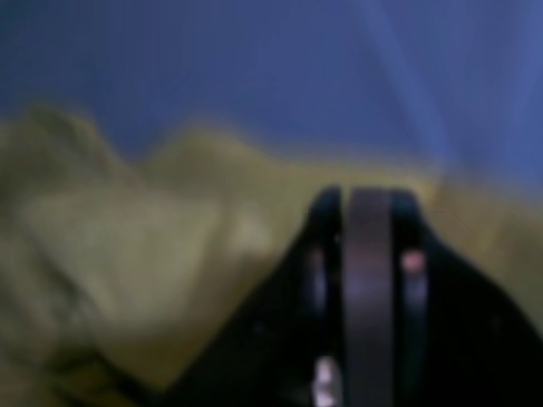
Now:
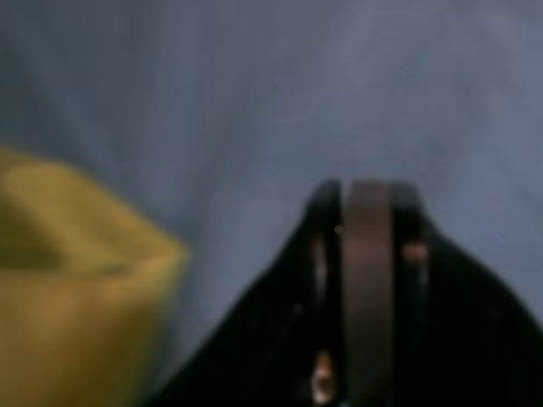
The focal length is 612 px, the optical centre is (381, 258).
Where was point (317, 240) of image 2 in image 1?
on the gripper
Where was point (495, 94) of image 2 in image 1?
out of view
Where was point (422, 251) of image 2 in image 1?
on the gripper
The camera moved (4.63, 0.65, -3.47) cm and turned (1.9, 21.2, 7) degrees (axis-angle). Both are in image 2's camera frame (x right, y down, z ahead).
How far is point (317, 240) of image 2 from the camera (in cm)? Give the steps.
Same point in image 1: it moves with the camera, so can't triangulate
Depth ≈ 9.3 cm
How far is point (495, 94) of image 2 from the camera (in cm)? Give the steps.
Same point in image 1: out of view, so can't triangulate
Depth ≈ 22.1 cm
